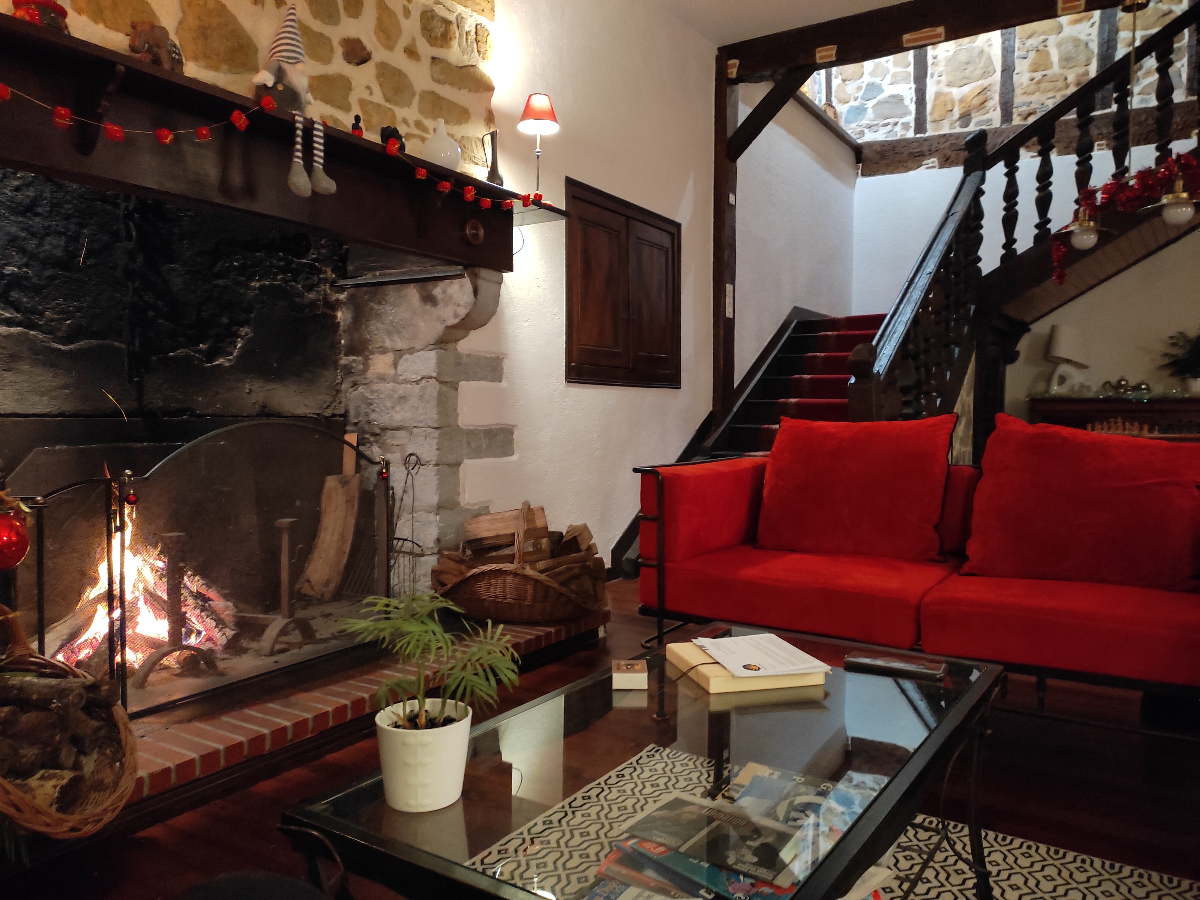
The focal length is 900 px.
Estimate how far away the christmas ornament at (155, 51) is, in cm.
242.4
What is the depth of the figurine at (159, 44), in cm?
242.4
